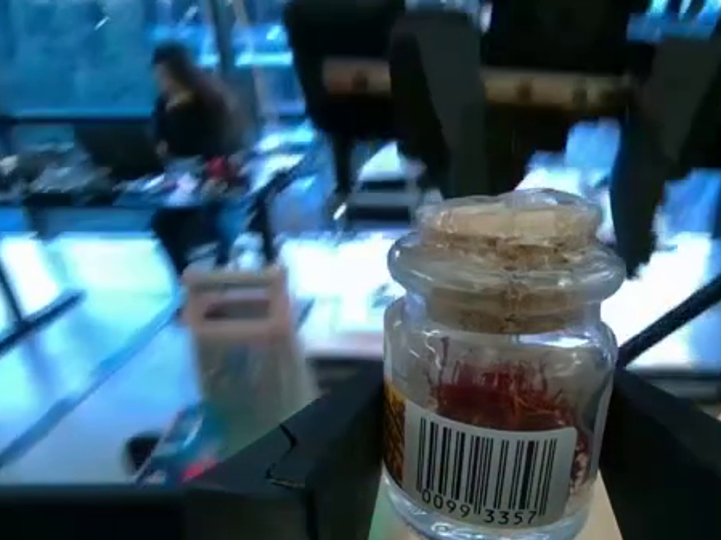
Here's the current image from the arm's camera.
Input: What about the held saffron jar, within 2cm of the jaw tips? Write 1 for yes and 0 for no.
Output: 0
